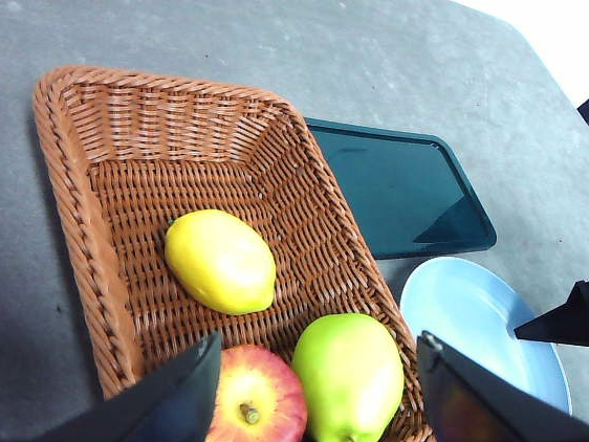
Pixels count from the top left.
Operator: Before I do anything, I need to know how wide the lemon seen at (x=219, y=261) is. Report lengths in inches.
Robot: 2.2 inches
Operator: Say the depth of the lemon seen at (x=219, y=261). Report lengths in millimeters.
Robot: The depth is 285 millimeters.
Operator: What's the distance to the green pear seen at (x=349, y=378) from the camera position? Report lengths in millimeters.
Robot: Roughly 262 millimeters.
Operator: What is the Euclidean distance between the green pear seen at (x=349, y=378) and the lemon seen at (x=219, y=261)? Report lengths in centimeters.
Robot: Close to 10.2 centimeters.
